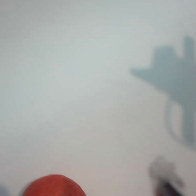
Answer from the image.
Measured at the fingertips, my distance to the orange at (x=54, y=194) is 155 mm.
